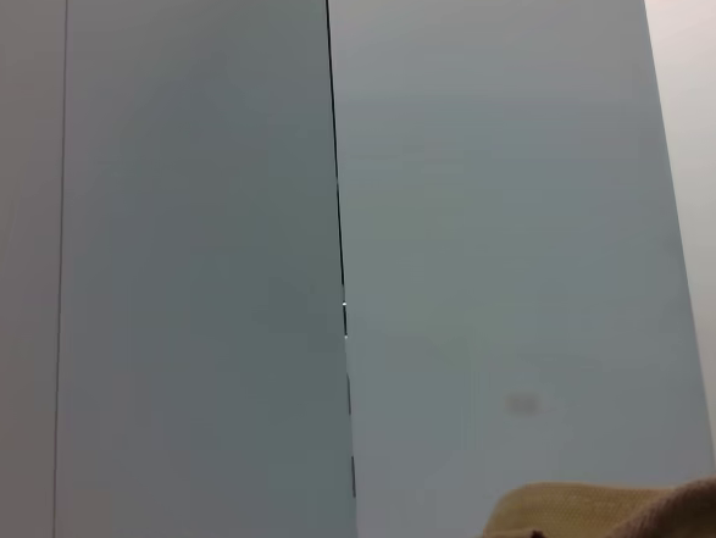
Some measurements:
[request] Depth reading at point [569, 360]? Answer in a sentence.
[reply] It's 721 mm away.
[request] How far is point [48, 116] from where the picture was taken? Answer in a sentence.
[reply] I'd estimate 537 mm.
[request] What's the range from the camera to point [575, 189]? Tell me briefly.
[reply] Depth: 760 mm.
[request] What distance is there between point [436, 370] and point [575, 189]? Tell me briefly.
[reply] 244 mm or so.
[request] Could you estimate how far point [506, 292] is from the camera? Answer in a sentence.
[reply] Its depth is about 709 mm.
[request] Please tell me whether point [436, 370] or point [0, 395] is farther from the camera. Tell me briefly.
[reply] point [436, 370]
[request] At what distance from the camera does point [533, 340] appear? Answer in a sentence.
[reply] Its depth is about 711 mm.
